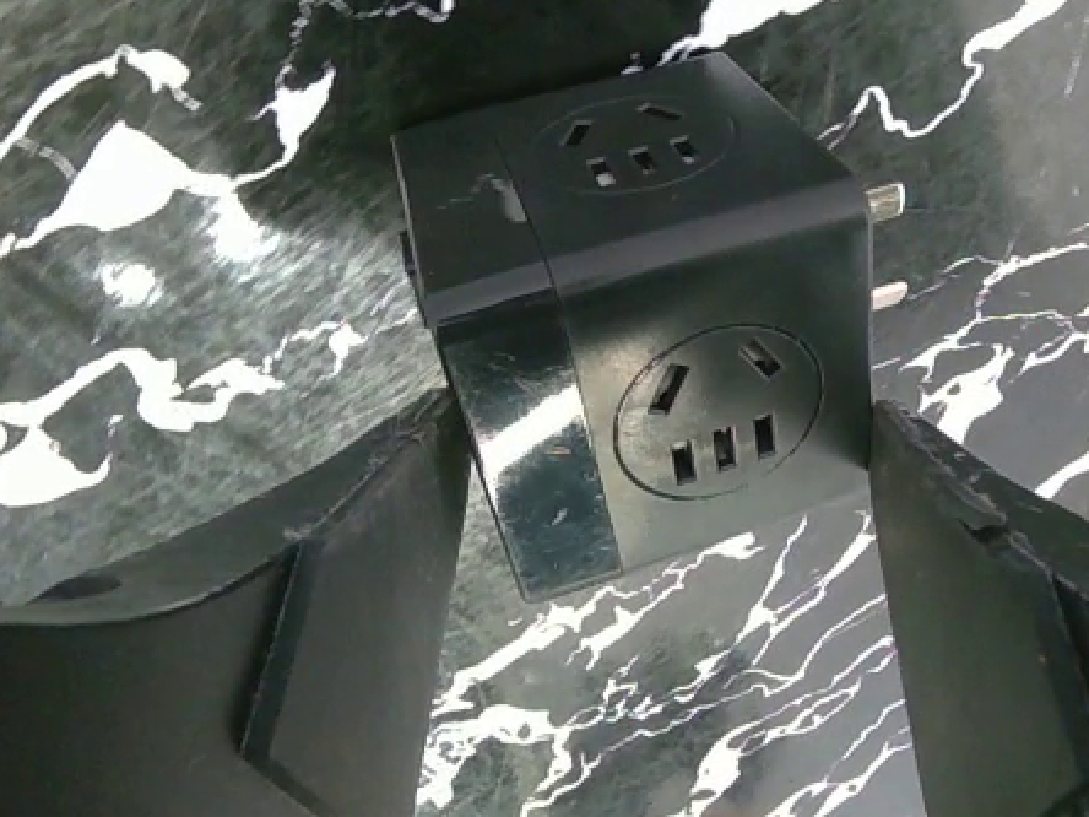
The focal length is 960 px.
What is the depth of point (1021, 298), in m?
0.229
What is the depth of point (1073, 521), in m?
0.093
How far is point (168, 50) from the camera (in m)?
0.142
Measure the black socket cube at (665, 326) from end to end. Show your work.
Physical size ≈ 7.4 cm
Edge pixels: (590, 87), (731, 534)
Size in the image = √((731 − 590)² + (534 − 87)²) = 469 px
